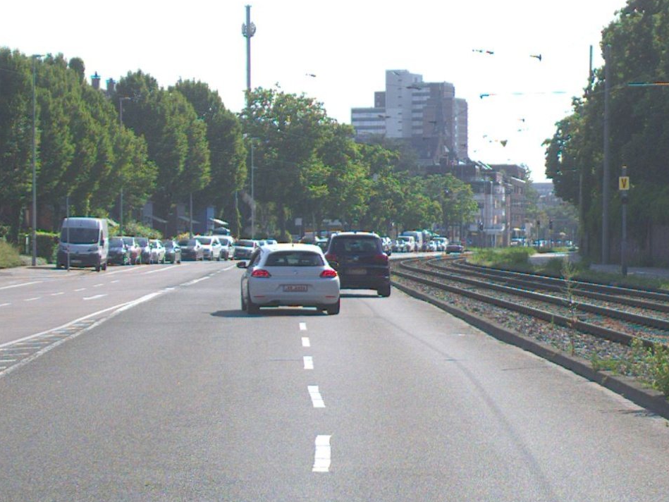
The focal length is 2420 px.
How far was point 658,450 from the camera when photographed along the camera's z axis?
17.1 meters

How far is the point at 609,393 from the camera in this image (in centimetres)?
2306

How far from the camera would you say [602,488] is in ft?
48.4

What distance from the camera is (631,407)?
2091cm

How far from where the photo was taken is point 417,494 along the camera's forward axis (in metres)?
14.3

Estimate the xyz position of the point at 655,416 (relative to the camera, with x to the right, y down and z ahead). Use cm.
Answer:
(269, 138, 2021)

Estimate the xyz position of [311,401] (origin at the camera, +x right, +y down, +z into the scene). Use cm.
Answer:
(-20, 134, 2158)

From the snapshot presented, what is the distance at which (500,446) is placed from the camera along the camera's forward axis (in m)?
17.5

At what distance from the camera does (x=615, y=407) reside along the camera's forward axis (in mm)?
20914

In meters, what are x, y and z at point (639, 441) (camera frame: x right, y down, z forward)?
(2.26, 1.40, 17.82)

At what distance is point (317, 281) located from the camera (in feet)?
151

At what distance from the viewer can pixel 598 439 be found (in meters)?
18.0
